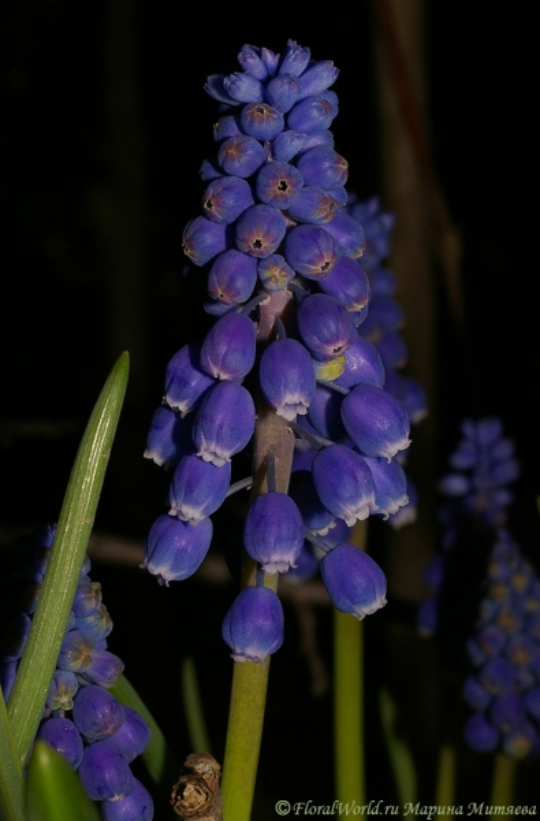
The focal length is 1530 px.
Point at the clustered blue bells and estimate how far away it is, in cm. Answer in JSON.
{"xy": [297, 364], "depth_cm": 12.6}
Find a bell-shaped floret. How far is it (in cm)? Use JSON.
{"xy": [274, 532], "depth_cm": 12.4}
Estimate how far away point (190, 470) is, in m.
0.129
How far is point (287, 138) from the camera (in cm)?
13.0
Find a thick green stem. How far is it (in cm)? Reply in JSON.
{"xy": [347, 699], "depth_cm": 16.8}
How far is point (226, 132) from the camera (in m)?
0.132
